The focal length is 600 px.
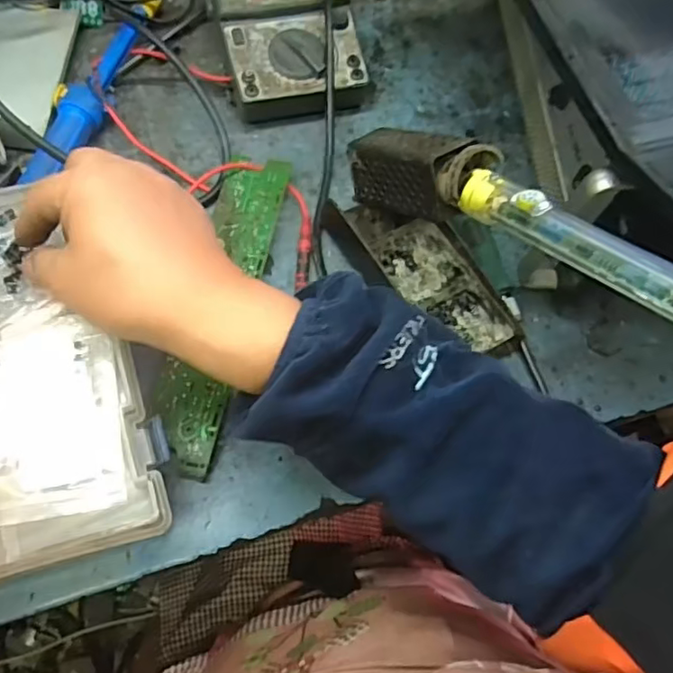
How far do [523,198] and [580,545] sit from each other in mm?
175

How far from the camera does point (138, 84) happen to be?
52.2 centimetres

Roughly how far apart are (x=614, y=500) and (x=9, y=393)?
0.31 m

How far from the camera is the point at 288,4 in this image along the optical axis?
505 mm

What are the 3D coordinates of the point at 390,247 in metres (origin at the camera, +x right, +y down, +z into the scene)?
(0.040, -0.067, 0.465)

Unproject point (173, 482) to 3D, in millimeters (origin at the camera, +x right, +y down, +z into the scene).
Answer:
(-106, 95, 377)

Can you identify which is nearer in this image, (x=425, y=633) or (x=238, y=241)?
(x=425, y=633)

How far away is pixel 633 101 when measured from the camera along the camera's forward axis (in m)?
0.36

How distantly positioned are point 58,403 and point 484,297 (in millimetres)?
299

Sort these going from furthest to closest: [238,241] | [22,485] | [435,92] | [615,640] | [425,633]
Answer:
[435,92] → [238,241] → [425,633] → [22,485] → [615,640]

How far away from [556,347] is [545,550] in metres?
0.21

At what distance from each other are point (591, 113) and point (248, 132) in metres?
0.28

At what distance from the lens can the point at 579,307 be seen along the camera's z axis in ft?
1.56

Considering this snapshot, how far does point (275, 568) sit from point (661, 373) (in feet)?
1.26

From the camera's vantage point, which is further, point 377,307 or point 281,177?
point 281,177

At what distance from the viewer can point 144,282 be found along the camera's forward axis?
0.28 metres

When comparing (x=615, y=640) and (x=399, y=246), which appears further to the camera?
(x=399, y=246)

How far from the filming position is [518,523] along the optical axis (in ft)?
0.93

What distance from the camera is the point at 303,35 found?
0.50 m

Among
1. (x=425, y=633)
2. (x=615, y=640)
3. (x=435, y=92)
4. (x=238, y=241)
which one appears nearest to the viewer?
(x=615, y=640)

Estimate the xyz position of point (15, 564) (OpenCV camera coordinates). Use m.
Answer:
(-0.162, 0.115, 0.286)

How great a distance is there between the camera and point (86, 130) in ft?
1.53

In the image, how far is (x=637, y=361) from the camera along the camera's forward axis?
0.46 metres
